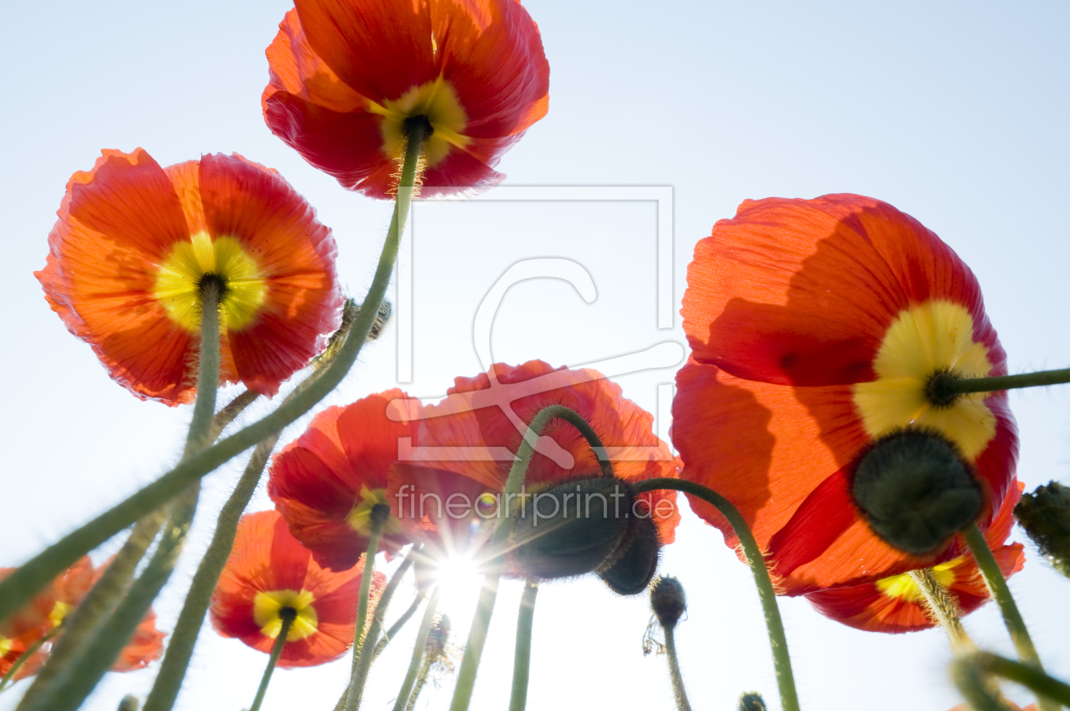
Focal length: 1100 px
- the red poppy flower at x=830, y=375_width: 8cm.
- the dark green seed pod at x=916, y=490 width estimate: 2cm.
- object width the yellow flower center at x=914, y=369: 3cm.
